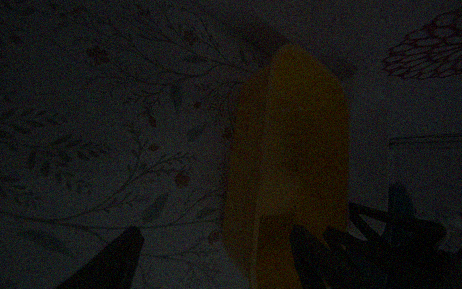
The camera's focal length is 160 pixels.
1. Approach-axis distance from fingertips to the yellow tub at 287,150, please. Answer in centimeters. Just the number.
14.8
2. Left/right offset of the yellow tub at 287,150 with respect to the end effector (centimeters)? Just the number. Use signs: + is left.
-10.1
